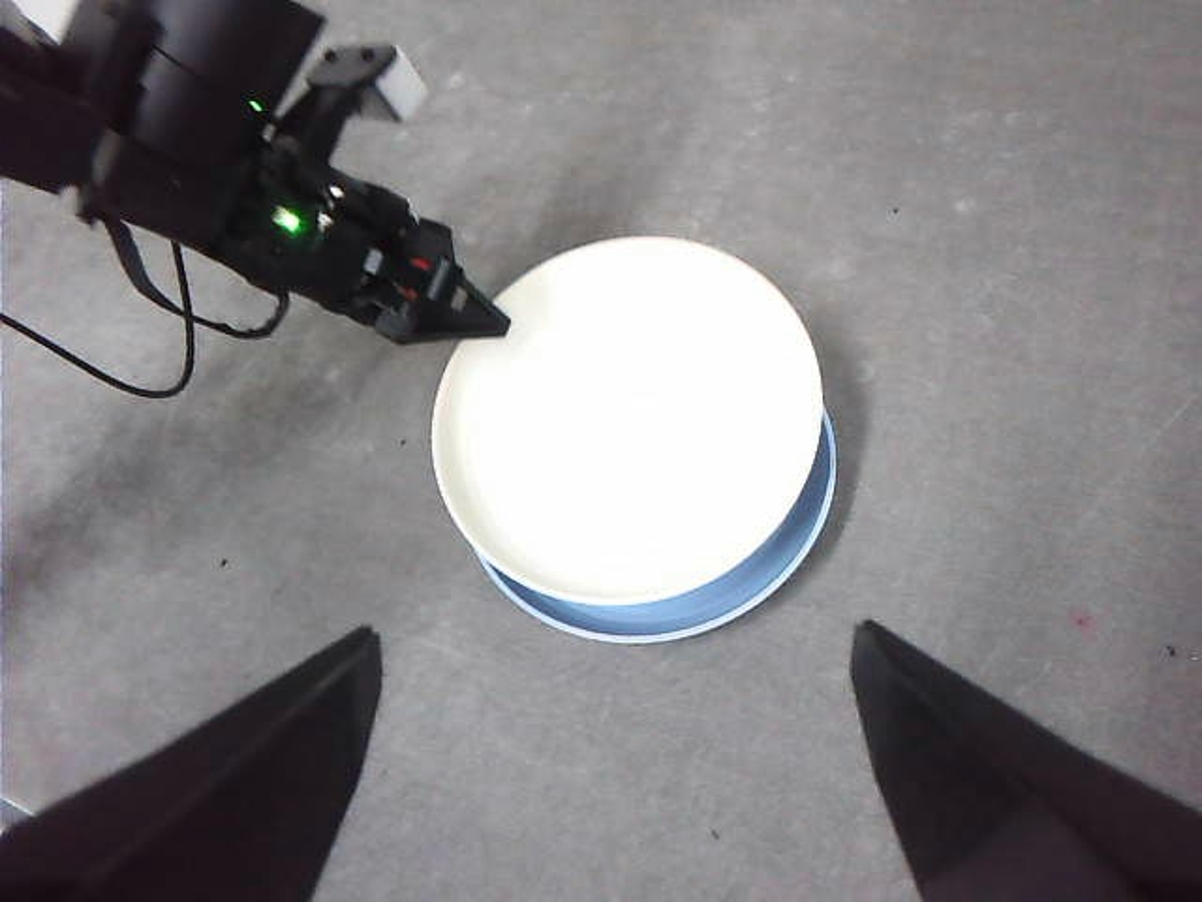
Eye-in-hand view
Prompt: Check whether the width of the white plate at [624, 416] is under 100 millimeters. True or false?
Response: false

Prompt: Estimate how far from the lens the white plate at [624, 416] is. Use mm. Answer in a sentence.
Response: The range from the camera to the white plate at [624, 416] is 431 millimeters.

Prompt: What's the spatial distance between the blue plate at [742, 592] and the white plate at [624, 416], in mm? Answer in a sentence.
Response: The distance of the blue plate at [742, 592] from the white plate at [624, 416] is about 106 millimeters.

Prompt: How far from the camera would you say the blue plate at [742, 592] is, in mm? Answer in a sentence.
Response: In camera coordinates, the blue plate at [742, 592] has a depth of 408 millimeters.

